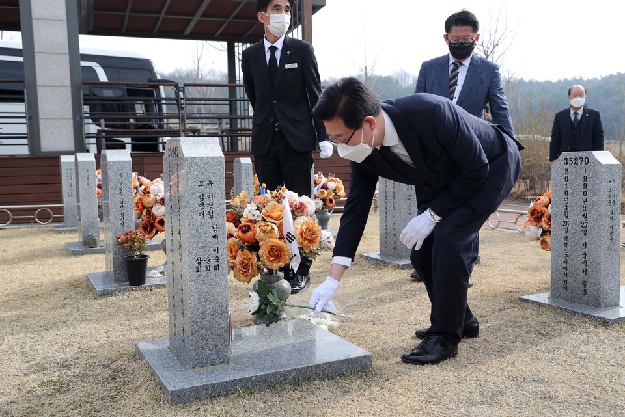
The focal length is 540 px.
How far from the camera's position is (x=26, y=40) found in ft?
28.3

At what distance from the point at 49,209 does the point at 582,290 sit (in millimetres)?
7946

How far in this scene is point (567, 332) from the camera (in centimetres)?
303

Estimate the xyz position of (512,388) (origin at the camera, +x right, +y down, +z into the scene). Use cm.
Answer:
(84, 76, 228)

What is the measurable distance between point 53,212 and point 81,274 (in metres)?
4.67

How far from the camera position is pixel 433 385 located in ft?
7.54

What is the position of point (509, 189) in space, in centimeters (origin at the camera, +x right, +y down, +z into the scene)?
(96, -9, 266)

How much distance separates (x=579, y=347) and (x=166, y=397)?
2.05 meters

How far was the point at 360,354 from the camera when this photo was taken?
2453 millimetres

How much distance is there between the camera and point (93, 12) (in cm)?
1030

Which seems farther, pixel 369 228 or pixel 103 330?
pixel 369 228

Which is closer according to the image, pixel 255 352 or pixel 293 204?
pixel 255 352

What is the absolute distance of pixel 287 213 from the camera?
301 cm

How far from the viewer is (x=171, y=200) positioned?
7.83 ft

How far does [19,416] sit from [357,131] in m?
1.73

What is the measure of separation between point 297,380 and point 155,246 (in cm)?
424

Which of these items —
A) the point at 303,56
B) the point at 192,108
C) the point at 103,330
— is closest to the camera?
the point at 103,330

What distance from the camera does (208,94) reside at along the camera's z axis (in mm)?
35938

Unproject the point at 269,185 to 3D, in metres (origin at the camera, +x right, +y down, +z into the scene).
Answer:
(-0.32, -0.17, 4.01)

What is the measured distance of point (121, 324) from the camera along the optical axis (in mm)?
3266

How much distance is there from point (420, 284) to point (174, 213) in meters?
2.48

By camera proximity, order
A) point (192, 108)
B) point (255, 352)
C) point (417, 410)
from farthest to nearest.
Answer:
1. point (192, 108)
2. point (255, 352)
3. point (417, 410)

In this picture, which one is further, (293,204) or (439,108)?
(293,204)
